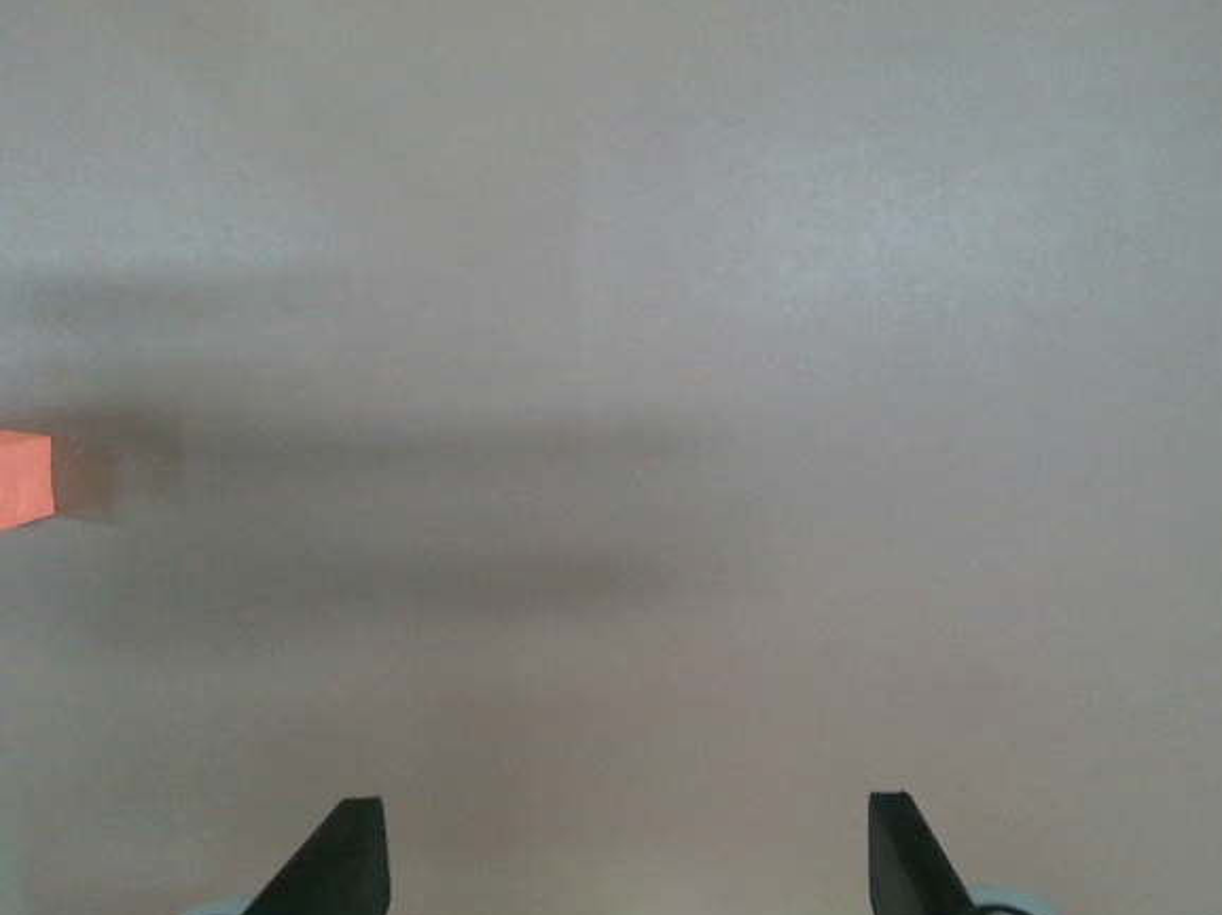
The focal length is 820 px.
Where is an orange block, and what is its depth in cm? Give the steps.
Position in the image: (26, 452)
Endpoints: (27, 435), (27, 522)
Size in the image = 522 - 435 = 87 px
Physical size: about 6.5 cm
Distance = focal length * physical size / size in the image = 820 * 6.5 / 87 = 61.3 cm
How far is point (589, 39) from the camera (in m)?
0.545
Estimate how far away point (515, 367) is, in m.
0.596
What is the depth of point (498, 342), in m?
0.593
